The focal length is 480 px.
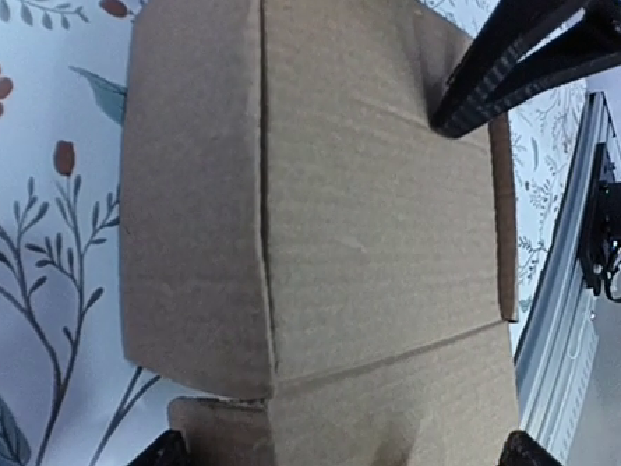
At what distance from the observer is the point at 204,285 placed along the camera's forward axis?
0.293 feet

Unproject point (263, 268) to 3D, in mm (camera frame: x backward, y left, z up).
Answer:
(-80, 8, -6)

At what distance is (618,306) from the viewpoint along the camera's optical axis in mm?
515

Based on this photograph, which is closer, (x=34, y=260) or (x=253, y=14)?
(x=253, y=14)

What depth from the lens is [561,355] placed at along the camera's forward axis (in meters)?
0.35

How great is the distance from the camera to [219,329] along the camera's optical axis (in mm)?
85

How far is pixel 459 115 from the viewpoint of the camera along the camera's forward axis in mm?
122

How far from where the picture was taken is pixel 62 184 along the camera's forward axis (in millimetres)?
115

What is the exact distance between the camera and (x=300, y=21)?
0.09 m

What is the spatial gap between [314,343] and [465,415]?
6.3 centimetres

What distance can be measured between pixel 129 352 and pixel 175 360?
0.03m

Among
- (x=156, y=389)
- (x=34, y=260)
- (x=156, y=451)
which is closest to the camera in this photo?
(x=156, y=451)

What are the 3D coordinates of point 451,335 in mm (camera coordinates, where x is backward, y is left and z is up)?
(-121, -37, -28)

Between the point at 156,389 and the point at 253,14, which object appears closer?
the point at 253,14

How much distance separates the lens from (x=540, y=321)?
331 mm

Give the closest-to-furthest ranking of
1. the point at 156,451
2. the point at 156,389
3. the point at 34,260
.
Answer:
1. the point at 156,451
2. the point at 34,260
3. the point at 156,389

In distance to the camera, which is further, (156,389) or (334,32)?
(156,389)

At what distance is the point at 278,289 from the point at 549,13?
0.09 m

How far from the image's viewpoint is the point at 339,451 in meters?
0.09

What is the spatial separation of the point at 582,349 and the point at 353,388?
39.2 centimetres

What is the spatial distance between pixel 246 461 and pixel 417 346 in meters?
0.05

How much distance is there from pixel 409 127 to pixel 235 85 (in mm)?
52

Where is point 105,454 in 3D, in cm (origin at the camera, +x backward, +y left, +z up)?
(-11.5, 5.8, -6.2)
